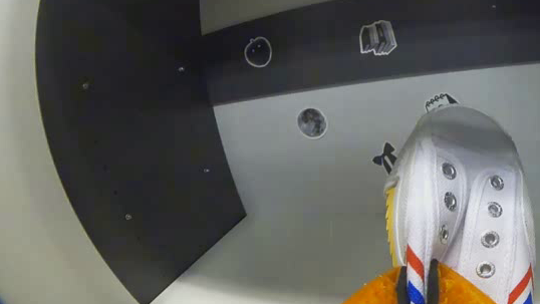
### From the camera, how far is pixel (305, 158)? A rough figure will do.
43 cm.

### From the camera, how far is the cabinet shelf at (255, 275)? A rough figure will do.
35 cm.

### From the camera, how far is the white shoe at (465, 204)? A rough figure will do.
13 cm.

